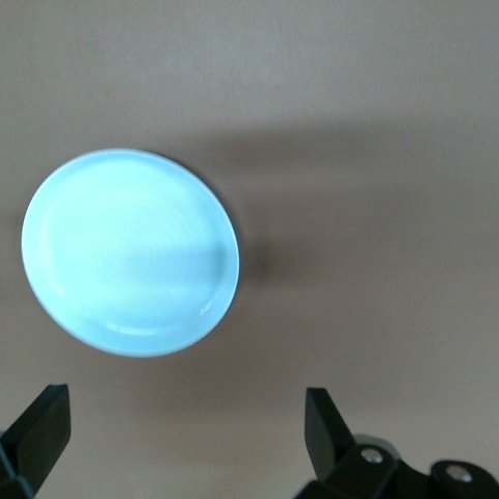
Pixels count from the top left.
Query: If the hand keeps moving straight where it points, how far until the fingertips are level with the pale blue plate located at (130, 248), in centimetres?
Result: approx. 19.5 cm
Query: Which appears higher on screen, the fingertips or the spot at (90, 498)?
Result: the fingertips
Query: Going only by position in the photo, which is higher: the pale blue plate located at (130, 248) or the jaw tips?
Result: the pale blue plate located at (130, 248)
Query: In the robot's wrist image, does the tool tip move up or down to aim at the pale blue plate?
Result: up
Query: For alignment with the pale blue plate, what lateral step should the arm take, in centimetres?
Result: left 6.4 cm
